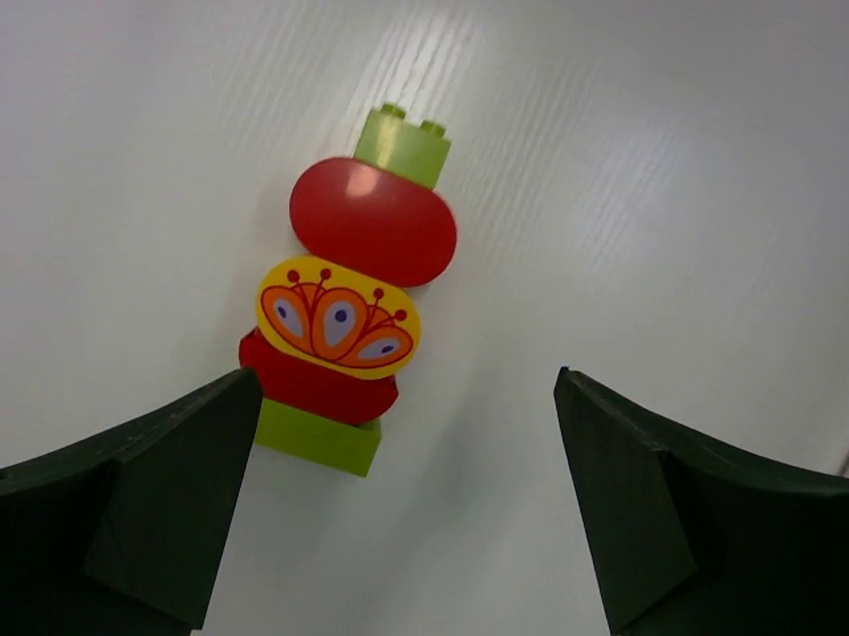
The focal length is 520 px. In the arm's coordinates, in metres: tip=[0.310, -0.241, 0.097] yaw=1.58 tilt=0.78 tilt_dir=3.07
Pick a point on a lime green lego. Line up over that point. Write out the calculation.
Lime green lego: at (411, 151)
Going straight down, the gripper lands at: (400, 353)
Gap right in the image ≈ 0.005 m
Gap up in the image ≈ 0.075 m
Image right, in the arm's axes = (cos(yaw), sin(yaw)) = (cos(1.58), sin(1.58)) = (-0.009, 1.000)
Image up, in the arm's axes = (-sin(yaw), cos(yaw)) = (-1.000, -0.009)
Move = gap right × image right + gap up × image up = 0.005 × (-0.009, 1.000) + 0.075 × (-1.000, -0.009) = (-0.075, 0.004) m
New position = tip + move = (0.310, -0.241) + (-0.075, 0.004) = (0.235, -0.237) m
Length of the move = √((-0.075)² + 0.004²) = 0.075 m
Lined up already (within 0.02 m)? 0.075 ≥ 0.02, so no
